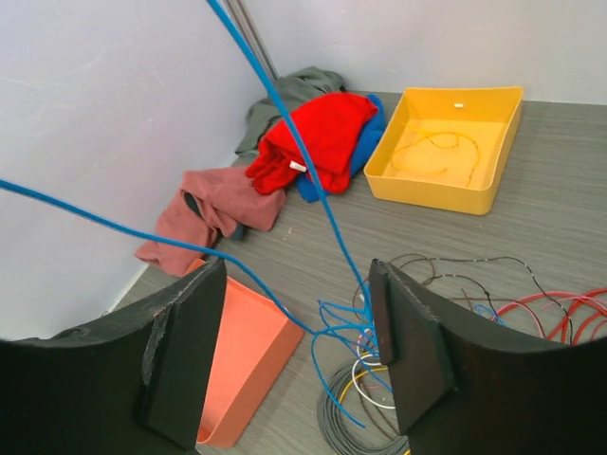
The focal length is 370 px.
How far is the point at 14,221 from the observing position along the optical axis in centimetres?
58.5

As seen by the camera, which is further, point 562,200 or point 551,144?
point 551,144

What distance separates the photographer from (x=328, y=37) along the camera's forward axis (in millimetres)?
729

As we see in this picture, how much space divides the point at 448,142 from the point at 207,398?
1.770 ft

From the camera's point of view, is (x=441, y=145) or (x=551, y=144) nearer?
(x=551, y=144)

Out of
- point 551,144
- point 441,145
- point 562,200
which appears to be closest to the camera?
point 562,200

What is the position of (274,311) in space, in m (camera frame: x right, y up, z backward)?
(-0.045, -0.124, -0.545)

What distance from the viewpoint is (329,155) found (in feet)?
2.007

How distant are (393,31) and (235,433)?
66.7 centimetres

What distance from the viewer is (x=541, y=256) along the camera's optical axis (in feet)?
1.490

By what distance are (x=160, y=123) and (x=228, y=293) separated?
0.373 metres

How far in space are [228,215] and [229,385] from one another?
10.51 inches

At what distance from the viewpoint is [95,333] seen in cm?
7.5

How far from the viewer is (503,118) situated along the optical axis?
0.588 m

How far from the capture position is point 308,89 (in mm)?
755

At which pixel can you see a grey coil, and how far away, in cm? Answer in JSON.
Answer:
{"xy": [365, 427], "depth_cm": 41.3}

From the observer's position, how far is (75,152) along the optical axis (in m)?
0.626

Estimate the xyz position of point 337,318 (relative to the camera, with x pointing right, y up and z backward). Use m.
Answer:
(0.044, -0.124, -0.506)
